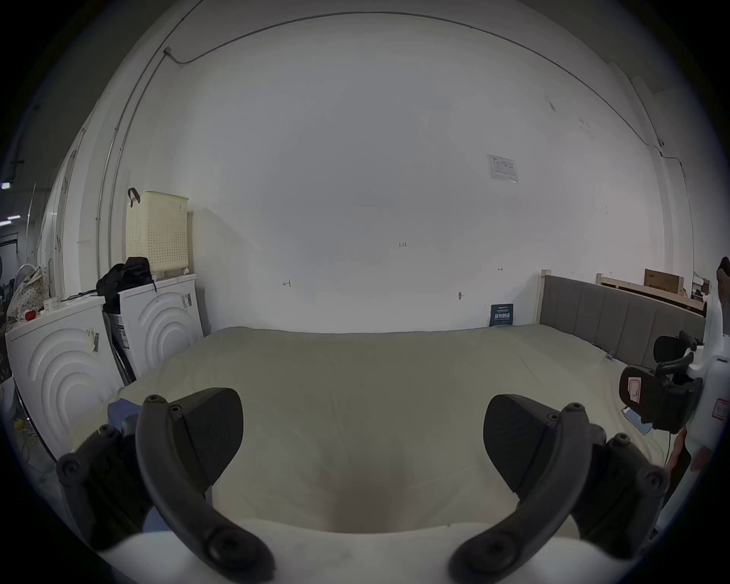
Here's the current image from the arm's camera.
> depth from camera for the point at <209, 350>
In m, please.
approximately 0.813 m
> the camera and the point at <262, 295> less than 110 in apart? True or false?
true
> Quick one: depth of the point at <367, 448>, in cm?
approximately 39.1 cm
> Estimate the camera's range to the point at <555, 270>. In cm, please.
approximately 111.5 cm
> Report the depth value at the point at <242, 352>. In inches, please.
approximately 33.0 in
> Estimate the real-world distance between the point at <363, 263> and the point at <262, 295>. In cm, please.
approximately 61.1 cm
